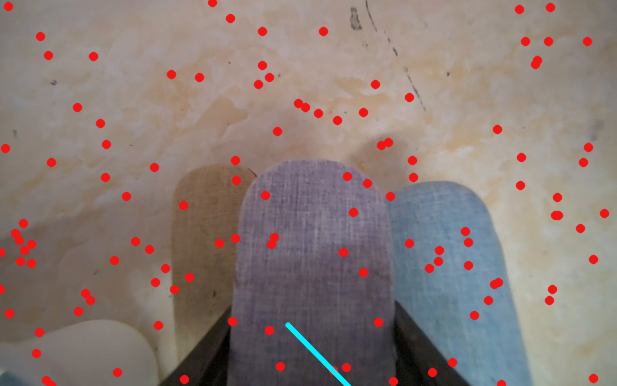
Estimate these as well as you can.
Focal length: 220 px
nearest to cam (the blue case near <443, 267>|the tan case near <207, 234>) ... the blue case
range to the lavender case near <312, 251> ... 7.5 cm
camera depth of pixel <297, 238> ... 7.6 cm
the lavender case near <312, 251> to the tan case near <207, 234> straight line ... 8.7 cm
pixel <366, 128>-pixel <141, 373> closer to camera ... pixel <141, 373>
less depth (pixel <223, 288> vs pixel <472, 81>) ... pixel <223, 288>
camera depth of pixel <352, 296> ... 7.4 cm
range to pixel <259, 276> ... 7.3 cm
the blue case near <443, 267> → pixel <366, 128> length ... 11.8 cm
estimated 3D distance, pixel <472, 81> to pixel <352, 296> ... 22.3 cm
